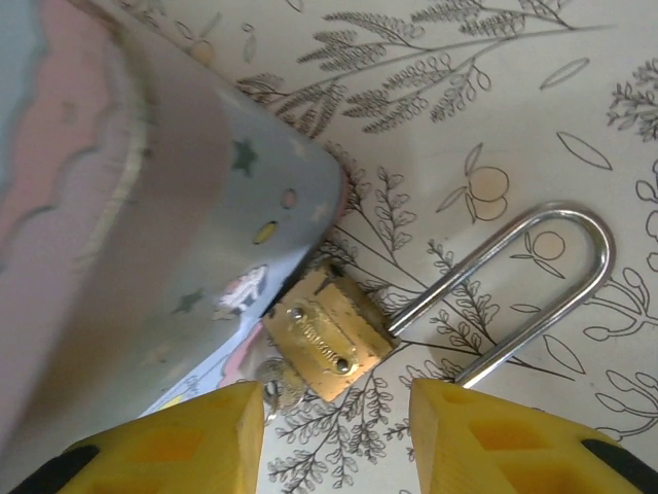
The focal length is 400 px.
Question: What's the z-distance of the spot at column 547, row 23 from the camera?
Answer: roughly 9.4 cm

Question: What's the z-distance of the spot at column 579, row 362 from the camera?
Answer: roughly 9.3 cm

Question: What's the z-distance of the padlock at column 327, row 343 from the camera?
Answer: roughly 10.4 cm

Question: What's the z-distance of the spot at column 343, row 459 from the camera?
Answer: roughly 11.5 cm

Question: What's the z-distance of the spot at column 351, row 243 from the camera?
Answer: roughly 11.3 cm

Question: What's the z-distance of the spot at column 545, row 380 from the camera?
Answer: roughly 9.5 cm

